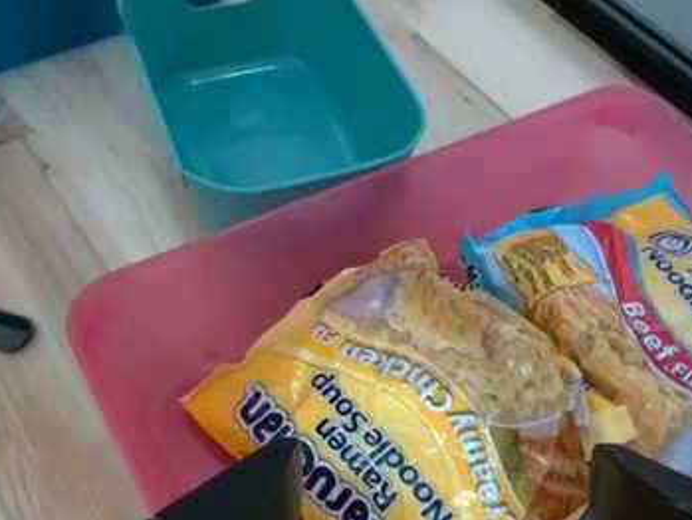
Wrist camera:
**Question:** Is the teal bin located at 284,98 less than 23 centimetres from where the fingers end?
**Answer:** No

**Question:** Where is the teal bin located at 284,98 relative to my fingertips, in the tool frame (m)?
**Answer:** Measured from the fingertips in gripper coordinates, the teal bin located at 284,98 lies 0.068 metres left, 0.065 metres up and 0.280 metres forward.

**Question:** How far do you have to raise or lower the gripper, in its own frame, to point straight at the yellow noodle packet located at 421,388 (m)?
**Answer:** The gripper's vertical error to the yellow noodle packet located at 421,388, expressed in its own frame, is 0.032 metres down.

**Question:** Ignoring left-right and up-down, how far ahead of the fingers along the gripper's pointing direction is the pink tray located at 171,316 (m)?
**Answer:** For the fingertips to be even with the pink tray located at 171,316, the arm must advance 0.127 metres.

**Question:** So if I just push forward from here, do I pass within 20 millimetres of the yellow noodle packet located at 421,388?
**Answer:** No

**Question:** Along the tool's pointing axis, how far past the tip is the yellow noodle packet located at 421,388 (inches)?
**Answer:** Projected onto the approach axis, the distance from the fingertips to the yellow noodle packet located at 421,388 comes to 4.3 inches.

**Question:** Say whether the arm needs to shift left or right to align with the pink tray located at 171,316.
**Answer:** To reach the pink tray located at 171,316, the hand has to go left.

